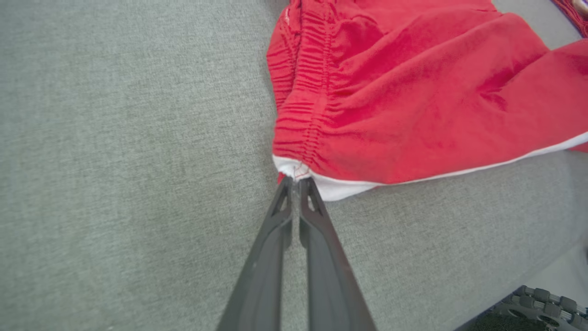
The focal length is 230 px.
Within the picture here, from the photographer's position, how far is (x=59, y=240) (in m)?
0.091

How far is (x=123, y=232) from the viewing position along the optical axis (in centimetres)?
9.7

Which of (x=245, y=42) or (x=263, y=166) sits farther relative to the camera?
(x=245, y=42)

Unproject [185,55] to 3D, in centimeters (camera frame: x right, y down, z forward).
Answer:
(-6.2, -6.1, 12.9)

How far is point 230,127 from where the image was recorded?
0.389ft

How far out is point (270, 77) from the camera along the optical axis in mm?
129

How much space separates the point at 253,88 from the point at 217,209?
7.0 centimetres

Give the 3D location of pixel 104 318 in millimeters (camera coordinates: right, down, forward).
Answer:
(-77, 66, 87)

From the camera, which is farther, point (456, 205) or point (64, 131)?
point (456, 205)

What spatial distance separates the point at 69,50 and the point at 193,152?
99 mm

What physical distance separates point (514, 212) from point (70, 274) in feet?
0.824

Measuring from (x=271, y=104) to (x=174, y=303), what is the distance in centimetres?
10.6

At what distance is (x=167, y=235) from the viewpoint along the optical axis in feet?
0.327

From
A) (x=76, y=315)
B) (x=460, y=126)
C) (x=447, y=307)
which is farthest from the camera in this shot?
(x=460, y=126)

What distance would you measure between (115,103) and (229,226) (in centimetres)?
8.7

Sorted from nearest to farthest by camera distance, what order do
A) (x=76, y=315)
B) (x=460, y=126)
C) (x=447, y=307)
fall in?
1. (x=76, y=315)
2. (x=447, y=307)
3. (x=460, y=126)

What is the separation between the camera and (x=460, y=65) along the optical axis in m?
0.143

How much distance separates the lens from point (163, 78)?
12.2cm

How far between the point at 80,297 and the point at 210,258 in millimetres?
54

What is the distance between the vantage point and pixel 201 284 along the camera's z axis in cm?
9.8

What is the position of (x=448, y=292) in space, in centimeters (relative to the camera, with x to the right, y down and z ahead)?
(8.8, 7.5, 12.0)

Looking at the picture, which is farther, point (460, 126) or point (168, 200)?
point (460, 126)

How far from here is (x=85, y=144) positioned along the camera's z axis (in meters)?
0.104
